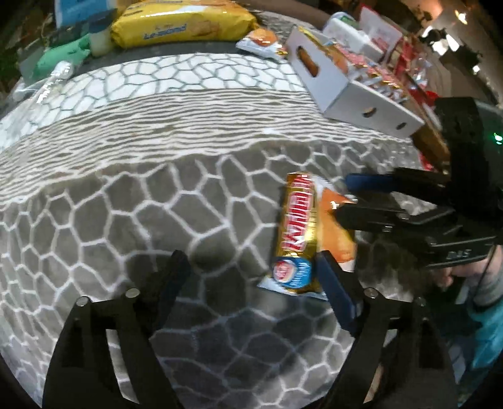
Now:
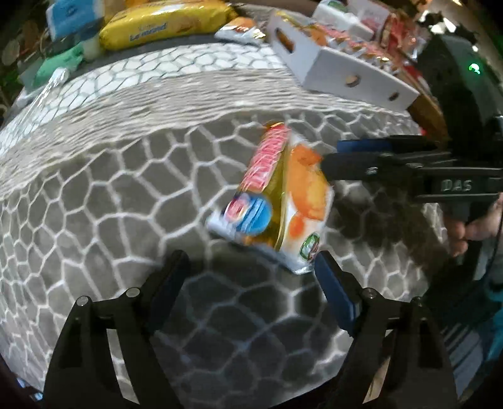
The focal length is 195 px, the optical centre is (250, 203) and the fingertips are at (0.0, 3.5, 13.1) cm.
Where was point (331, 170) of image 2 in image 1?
[352, 220]
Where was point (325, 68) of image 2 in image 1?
[348, 100]
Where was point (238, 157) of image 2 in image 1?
[270, 193]
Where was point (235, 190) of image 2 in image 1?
[271, 230]
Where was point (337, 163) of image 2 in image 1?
[357, 214]
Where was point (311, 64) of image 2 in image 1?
[337, 95]
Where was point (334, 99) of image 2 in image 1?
[349, 128]
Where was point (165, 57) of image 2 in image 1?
[183, 64]
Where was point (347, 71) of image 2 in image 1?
[367, 104]
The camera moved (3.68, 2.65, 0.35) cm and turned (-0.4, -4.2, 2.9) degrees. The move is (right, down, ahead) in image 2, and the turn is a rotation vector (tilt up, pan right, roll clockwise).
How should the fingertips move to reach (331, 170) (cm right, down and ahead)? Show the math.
Match in image 1: (352, 220)
Lens distortion: too large to triangulate
Depth by eye ≈ 12.3 cm
Right of the camera ≈ 5.6 cm
Down from the camera ≈ -2.2 cm
From the fingertips = (right, down, depth) - fingertips = (5.6, -2.2, 12.3) - (0.0, 3.5, 13.1) = (5.6, -5.7, -0.8) cm
Between the fingers? no
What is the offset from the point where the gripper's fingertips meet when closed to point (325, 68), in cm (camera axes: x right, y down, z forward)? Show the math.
Match in image 1: (348, 100)
Lens distortion: too large to triangulate
Depth by eye ≈ 17.5 cm
Right of the camera ≈ 8.8 cm
Down from the camera ≈ -15.8 cm
From the fingertips = (right, down, depth) - fingertips = (8.8, -15.8, 17.5) - (0.0, 3.5, 13.1) = (8.8, -19.3, 4.4) cm
Between the fingers? no
